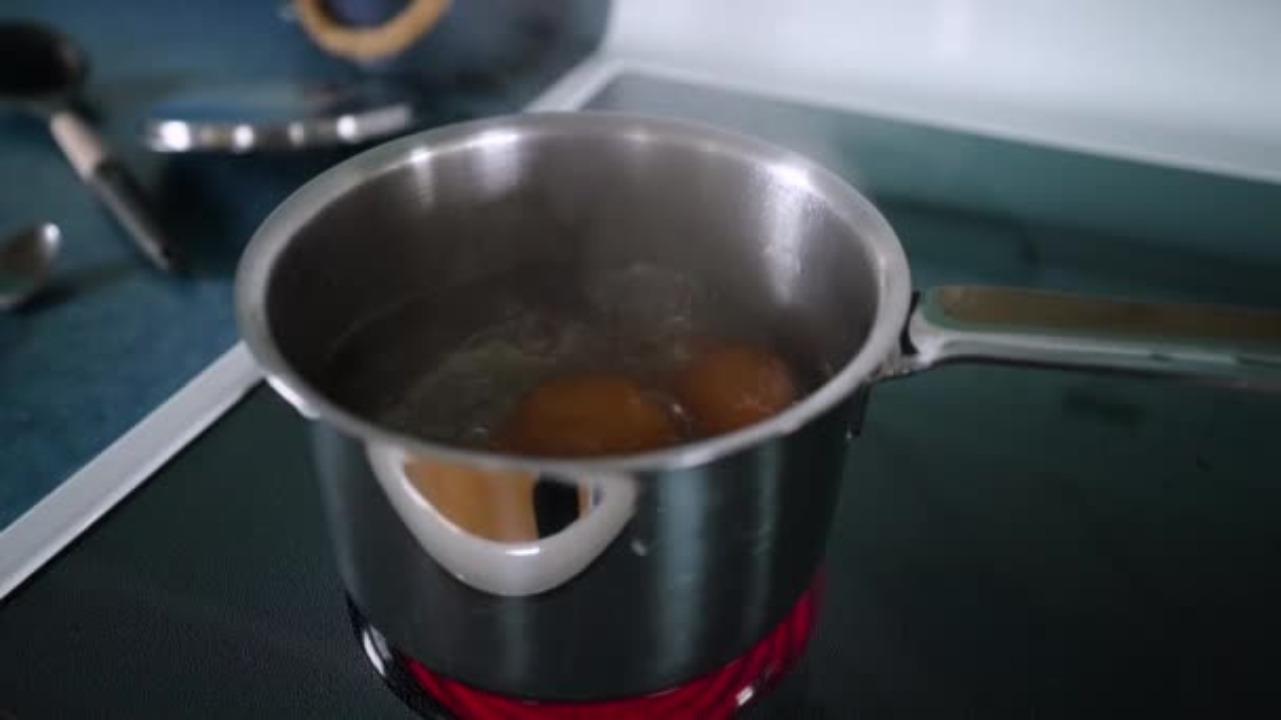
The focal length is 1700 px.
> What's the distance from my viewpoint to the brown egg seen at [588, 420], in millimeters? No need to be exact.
483mm
